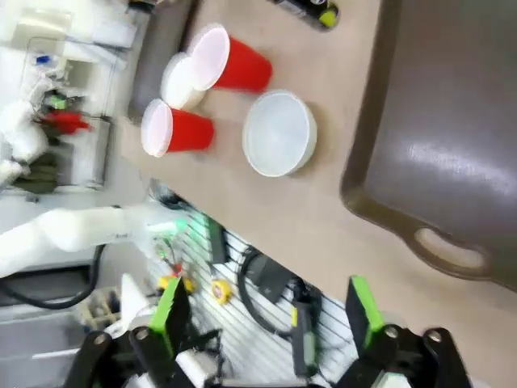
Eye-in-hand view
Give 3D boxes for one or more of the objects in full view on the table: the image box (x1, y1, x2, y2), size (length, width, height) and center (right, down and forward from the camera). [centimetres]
- white bowl: [243, 91, 317, 177], [11.1, 10.8, 4.2], [3.4, -8.1, 40.2] cm

